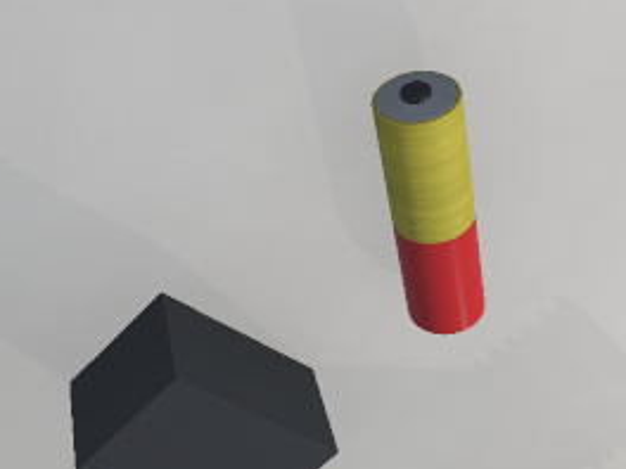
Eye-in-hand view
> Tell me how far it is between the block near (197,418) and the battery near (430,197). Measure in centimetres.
About 5.6 cm.
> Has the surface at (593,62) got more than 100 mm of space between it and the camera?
yes
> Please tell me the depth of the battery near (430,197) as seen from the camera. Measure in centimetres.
Maybe 17.6 cm.
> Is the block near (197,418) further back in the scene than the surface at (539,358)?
no
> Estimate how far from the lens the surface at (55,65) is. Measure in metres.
It's about 0.159 m away.
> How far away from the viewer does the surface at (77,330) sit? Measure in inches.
Close to 7.7 in.
